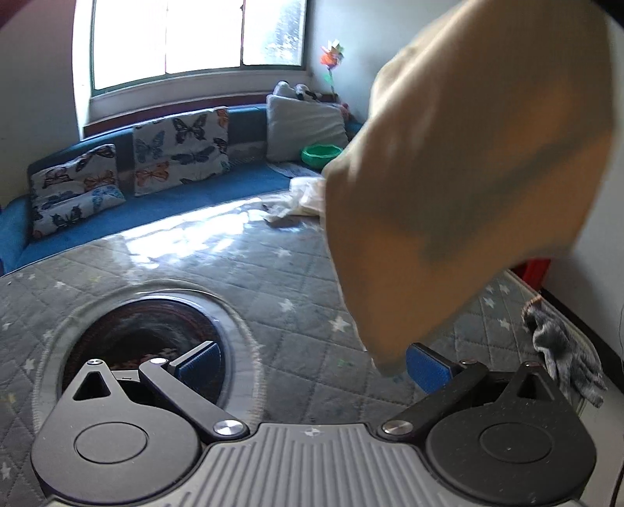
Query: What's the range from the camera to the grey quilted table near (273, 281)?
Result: 404 millimeters
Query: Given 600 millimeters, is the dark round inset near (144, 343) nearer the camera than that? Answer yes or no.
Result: yes
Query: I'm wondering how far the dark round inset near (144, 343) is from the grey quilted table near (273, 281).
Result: 195 millimeters
